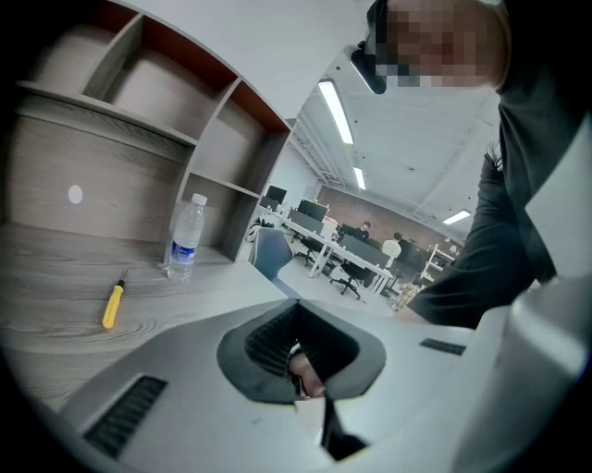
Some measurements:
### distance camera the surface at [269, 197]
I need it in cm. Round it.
about 318 centimetres

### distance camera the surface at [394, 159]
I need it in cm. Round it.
about 226 centimetres

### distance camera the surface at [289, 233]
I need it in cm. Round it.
about 312 centimetres

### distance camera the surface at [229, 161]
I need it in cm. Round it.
about 44 centimetres

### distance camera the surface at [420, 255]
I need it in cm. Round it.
about 319 centimetres

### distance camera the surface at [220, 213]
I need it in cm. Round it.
about 52 centimetres

